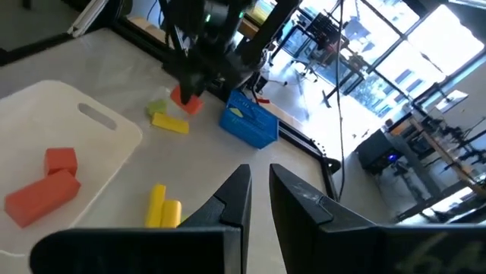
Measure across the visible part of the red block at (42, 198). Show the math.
True size ≈ 3.5 cm
Endpoints: (35, 182), (49, 211)
Size in the image = √((49 − 35)² + (211 − 182)²) = 32 px
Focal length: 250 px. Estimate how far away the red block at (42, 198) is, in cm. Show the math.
Depth = focal length × true size / size in the image = 250 × 3.5 / 32 = 27.3 cm
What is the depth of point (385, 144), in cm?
323.1
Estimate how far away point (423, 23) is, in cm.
377.1
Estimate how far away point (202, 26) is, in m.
0.338
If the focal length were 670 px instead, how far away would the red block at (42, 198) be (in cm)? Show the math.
Depth = focal length × true size / size in the image = 670 × 3.5 / 32 = 73.3 cm
